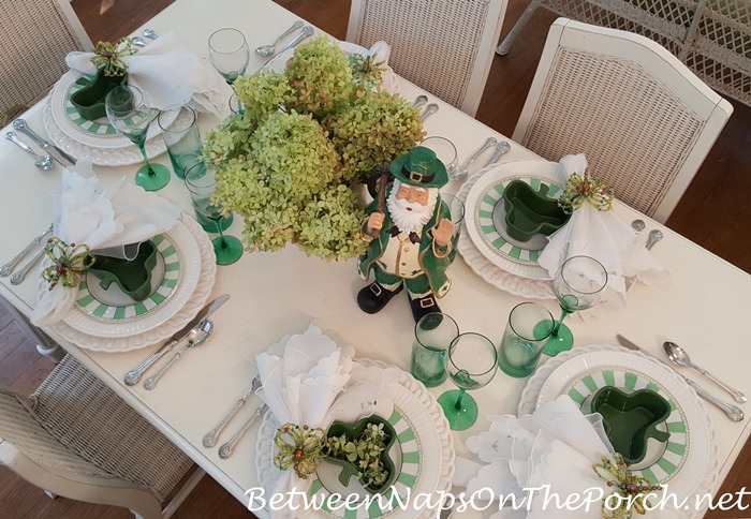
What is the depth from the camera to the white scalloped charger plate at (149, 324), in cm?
140.2
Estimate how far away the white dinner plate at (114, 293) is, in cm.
142.9
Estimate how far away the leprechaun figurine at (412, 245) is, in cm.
125.3
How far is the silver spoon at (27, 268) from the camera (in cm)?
148.7
